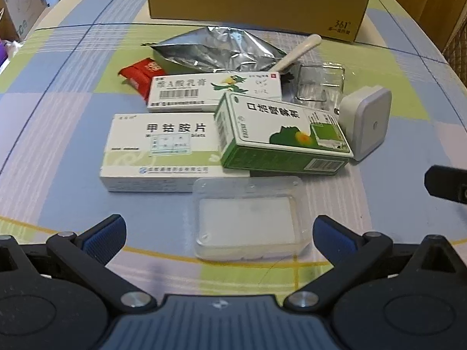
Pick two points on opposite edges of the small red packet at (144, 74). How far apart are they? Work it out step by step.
Actual size: about 3.8 cm
Endpoints: (132, 86), (156, 63)
Size in the image = sqrt((156 - 132)^2 + (86 - 63)^2) = 33 px
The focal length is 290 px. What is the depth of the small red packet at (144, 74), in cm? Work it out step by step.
Distance from the camera = focal length * actual size / size in the image = 290 * 3.8 / 33 = 33.4 cm
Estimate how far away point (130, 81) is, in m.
0.314
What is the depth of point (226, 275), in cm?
20.3
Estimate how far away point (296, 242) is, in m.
0.221
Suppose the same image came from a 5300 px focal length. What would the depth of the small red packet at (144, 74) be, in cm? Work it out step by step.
Distance from the camera = focal length * actual size / size in the image = 5300 * 3.8 / 33 = 610.3 cm
